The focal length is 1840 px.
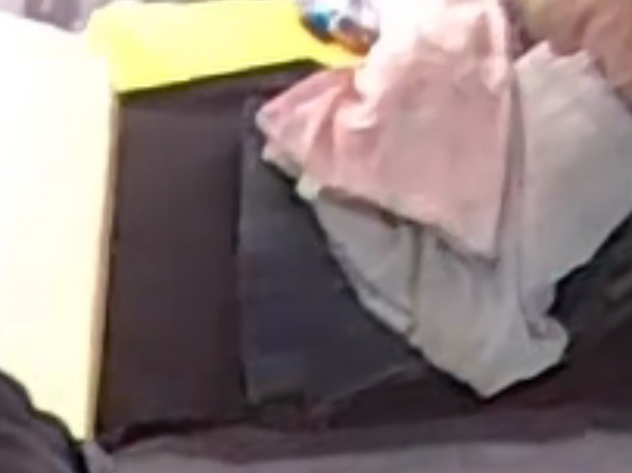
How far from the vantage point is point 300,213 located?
4.377 feet

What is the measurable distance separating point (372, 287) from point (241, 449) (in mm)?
157

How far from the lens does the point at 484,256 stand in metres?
1.373

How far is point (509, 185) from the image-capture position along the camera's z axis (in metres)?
1.378

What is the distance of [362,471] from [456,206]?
0.817ft

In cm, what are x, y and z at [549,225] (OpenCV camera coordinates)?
(17.3, -0.8, 136.0)

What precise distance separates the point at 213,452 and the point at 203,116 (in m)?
0.253

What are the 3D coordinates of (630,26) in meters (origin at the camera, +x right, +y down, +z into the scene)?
(0.245, -0.164, 1.431)

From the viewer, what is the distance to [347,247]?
4.403 ft

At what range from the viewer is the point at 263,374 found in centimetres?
133.2

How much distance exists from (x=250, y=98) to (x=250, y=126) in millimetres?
21

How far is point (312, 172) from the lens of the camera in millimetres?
1329

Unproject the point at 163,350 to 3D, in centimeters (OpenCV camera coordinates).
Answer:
(-10.7, 8.0, 129.6)

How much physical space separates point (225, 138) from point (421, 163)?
145mm

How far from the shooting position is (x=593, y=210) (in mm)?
1368

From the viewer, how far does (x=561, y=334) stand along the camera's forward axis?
134.5cm

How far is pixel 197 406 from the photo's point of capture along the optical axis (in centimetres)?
131.8
